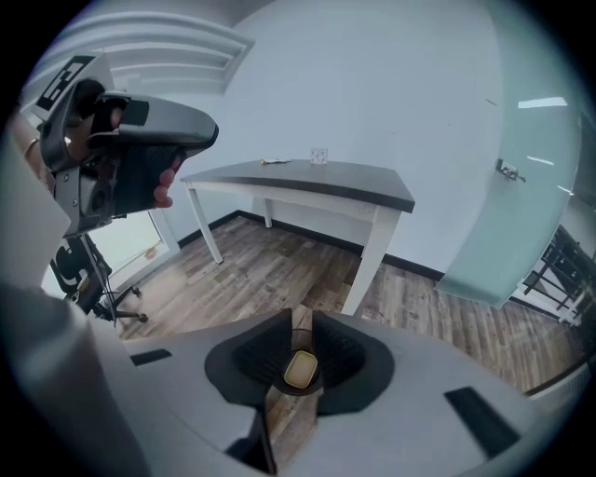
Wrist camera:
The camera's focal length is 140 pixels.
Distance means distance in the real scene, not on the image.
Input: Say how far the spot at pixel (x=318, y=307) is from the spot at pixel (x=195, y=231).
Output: roughly 1.649 m
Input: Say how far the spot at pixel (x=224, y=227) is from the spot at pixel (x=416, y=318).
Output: roughly 2.246 m
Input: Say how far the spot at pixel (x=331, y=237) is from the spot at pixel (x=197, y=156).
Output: roughly 1.741 m
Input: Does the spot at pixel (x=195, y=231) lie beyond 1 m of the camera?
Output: yes
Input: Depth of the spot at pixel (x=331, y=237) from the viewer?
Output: It's roughly 1.425 m from the lens.
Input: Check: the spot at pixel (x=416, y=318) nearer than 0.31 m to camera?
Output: no
